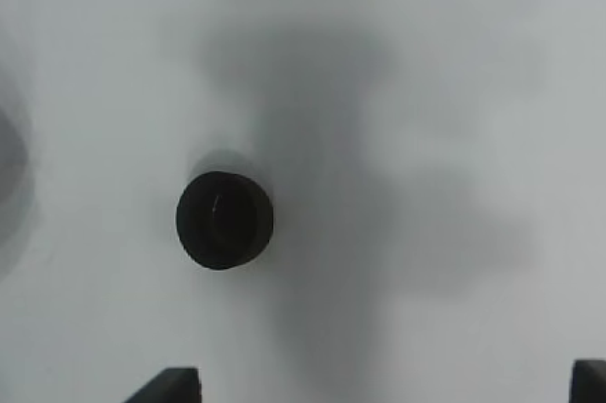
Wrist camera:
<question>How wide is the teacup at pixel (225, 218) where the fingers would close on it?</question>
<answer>46 mm</answer>
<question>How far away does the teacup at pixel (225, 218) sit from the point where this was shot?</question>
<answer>317 mm</answer>
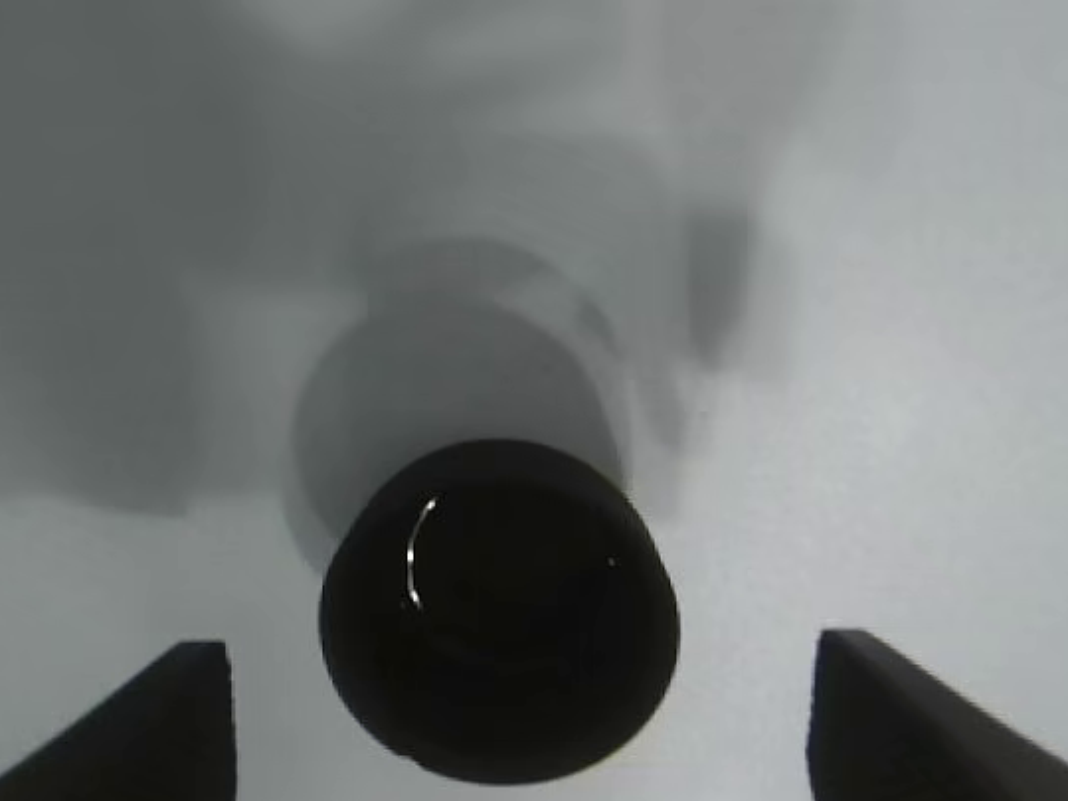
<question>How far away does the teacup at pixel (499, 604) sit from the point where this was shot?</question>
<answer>174 mm</answer>
